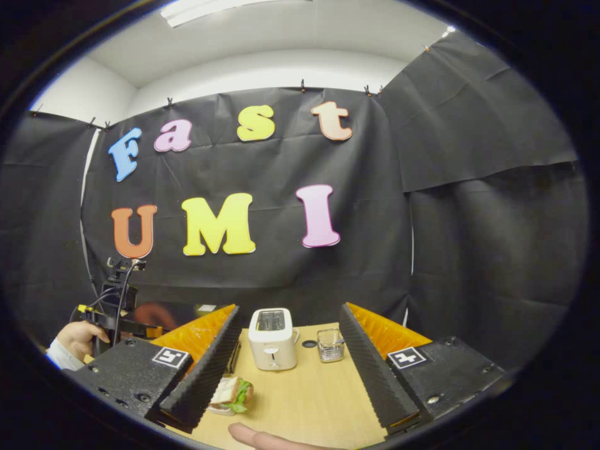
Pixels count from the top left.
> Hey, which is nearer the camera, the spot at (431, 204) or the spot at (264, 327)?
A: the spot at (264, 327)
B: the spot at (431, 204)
A
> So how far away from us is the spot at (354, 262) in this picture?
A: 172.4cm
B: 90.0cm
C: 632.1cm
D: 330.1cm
B
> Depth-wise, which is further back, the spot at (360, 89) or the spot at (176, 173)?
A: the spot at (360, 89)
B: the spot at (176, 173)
A
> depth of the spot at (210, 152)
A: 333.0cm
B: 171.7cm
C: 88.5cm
C
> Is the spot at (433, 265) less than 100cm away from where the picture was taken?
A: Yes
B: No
A
